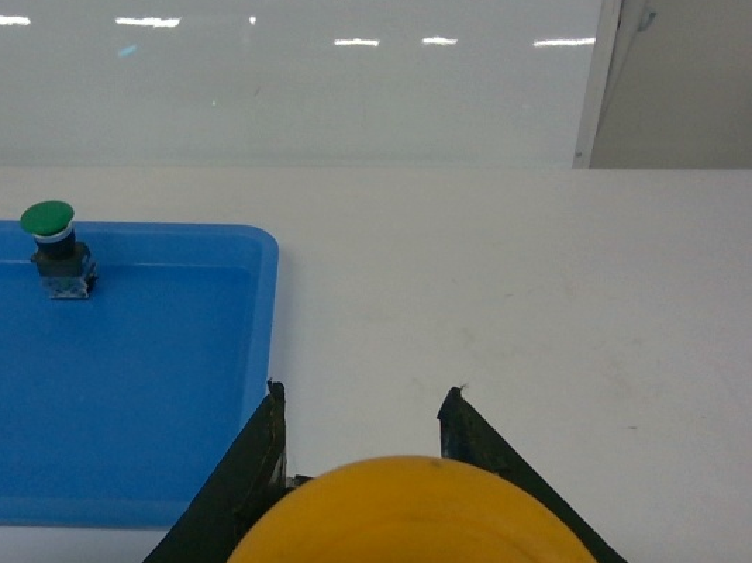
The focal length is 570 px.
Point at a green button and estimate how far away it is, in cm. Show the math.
Location: (45, 217)
Edges: (20, 225), (73, 211)
Apparent span = √((73 - 20)² + (225 - 211)²) = 55 px
Physical span ≈ 3.8 cm
Depth = focal length × physical span / apparent span = 570 × 3.8 / 55 = 39.4 cm
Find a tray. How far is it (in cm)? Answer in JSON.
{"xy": [9, 406], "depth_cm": 38.0}
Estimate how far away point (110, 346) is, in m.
0.417
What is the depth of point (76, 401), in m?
0.382
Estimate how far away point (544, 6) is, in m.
0.576
